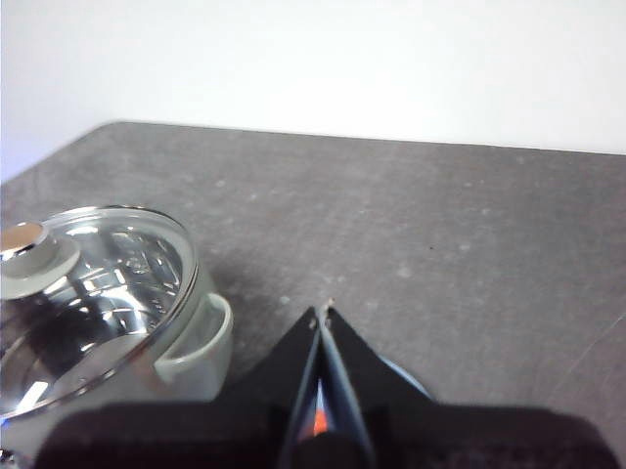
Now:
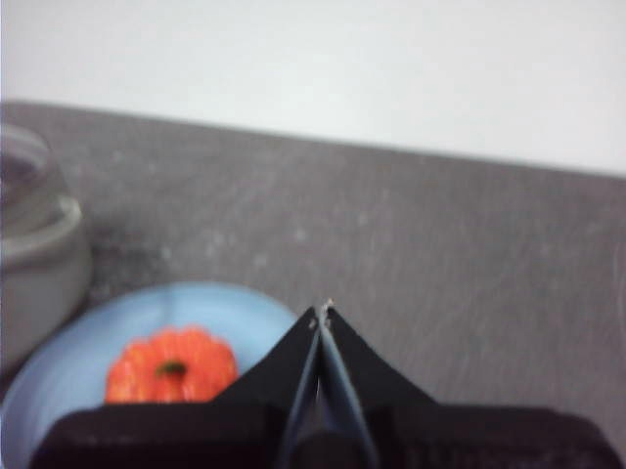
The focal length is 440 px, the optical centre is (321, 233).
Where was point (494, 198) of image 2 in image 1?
[606, 210]
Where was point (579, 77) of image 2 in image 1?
out of view
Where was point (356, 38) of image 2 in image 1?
[445, 38]
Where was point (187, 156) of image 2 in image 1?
[282, 178]
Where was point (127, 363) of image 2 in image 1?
hidden
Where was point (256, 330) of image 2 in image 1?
hidden
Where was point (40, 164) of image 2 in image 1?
[184, 257]
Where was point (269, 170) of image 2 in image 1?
[362, 189]
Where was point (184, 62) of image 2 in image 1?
[268, 75]
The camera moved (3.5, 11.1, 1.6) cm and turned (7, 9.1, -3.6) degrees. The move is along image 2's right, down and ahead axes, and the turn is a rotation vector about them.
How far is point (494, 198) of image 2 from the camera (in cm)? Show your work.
Same point in image 1: (606, 210)
Lens distortion: small
Corrected for the turn = (606, 210) rotated by (-7, -9.1, 3.6) degrees = (515, 278)
Shift in y = 278 − 198 = 80 px
Pixels from centre = 278 − 233 = 45 px
Depth = (focal length × move down − pixels from centre × move ahead) / shift = (440 × 11.1 − 45 × 1.6) / 80 = (4884 − 72) / 80 = 4812 / 80 = 60.1 cm
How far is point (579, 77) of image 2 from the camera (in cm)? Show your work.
Same point in image 1: out of view, so can't triangulate
Depth by eye ≈ 65.7 cm
